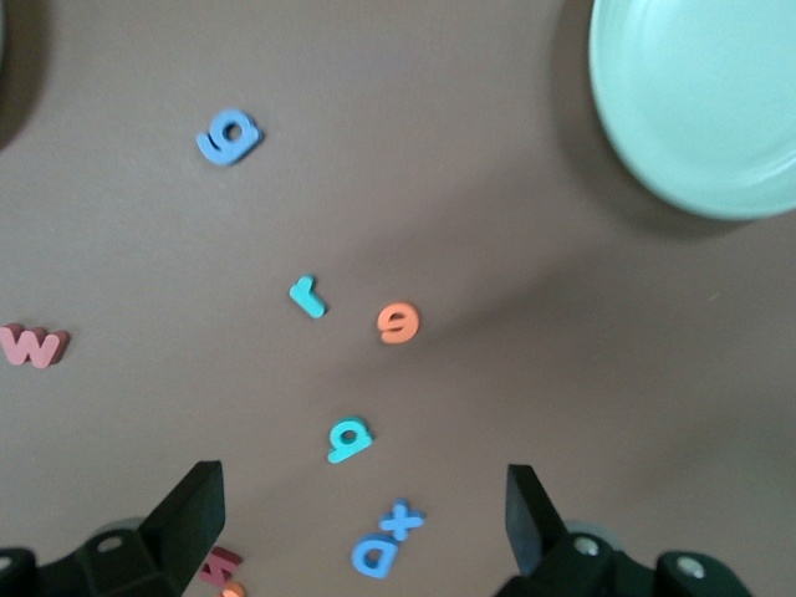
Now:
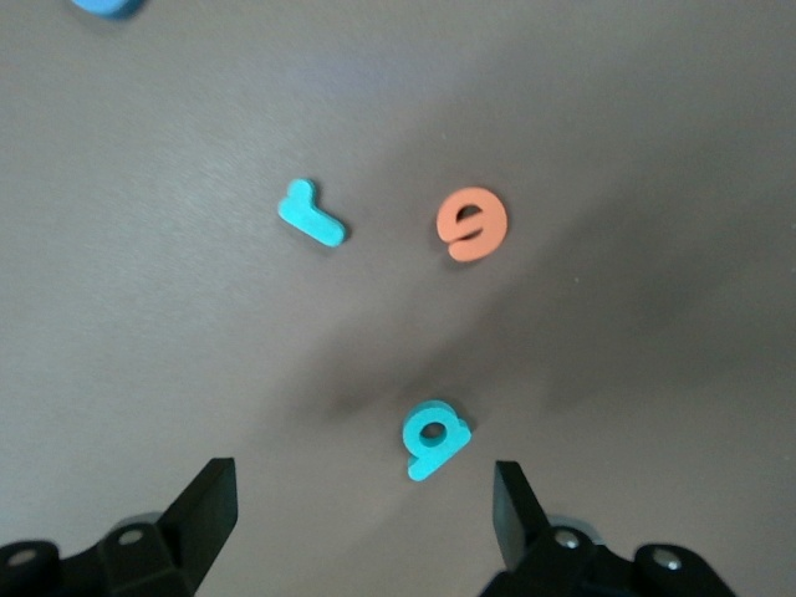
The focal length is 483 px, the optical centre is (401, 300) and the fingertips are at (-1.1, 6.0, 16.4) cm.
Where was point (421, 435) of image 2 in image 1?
[340, 436]
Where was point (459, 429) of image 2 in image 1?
[365, 437]
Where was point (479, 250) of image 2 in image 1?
[399, 338]
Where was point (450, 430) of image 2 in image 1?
[360, 437]
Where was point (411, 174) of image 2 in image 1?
[370, 286]
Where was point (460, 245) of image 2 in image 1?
[388, 333]
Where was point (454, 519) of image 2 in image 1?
[350, 490]
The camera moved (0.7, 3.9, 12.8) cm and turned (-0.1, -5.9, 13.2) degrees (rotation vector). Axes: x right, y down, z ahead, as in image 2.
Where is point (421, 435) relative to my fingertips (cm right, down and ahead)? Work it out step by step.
In image 1: (340, 436)
Lens distortion: small
With the camera's turn undone = (340, 436) rotated by (0.1, 5.9, -13.2) degrees = (422, 439)
Disparity in y = 439 - 435 = 4 px, too small to triangulate
Depth by eye ≈ 19.9 cm
Right of the camera = (x - centre x) × depth / focal length = (421 - 401) × 19.9 / 483 = 0.8 cm
Down from the camera = (y - centre y) × depth / focal length = (435 - 300) × 19.9 / 483 = 5.6 cm
From the fingertips = (right, down, depth) - fingertips = (0.8, 5.6, 19.9) - (-1.1, 6.0, 16.4) = (1.9, -0.4, 3.5) cm
Between the fingers? no
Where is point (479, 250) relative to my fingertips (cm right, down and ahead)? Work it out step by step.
In image 1: (399, 338)
Lens distortion: small
With the camera's turn undone = (399, 338) rotated by (0.1, 5.9, -13.2) degrees = (457, 331)
Disparity in y = 331 - 250 = 81 px
Pixels from centre = 331 - 300 = 31 px
Depth = (focal length × move down - pixels from centre × move ahead) / disparity = (483 × 3.9 - 31 × 12.8) / 81 = (1883.7 - 396.8) / 81 = 1486.9 / 81 = 18.4 cm
Right of the camera = (x - centre x) × depth / focal length = (479 - 401) × 18.4 / 483 = 3.0 cm
Down from the camera = (y - centre y) × depth / focal length = (250 - 300) × 18.4 / 483 = -1.9 cm
From the fingertips = (right, down, depth) - fingertips = (3.0, -1.9, 18.4) - (-1.1, 6.0, 16.4) = (4.1, -7.9, 2.0) cm
Between the fingers? no
